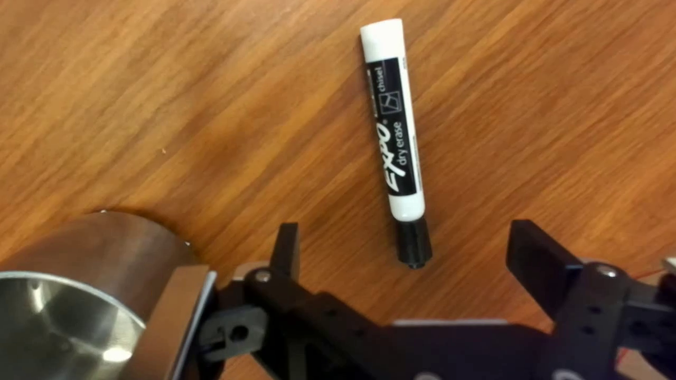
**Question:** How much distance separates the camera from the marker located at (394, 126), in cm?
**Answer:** 18.7

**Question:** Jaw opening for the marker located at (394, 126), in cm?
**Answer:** 1.9

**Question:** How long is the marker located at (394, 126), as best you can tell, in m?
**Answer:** 0.124

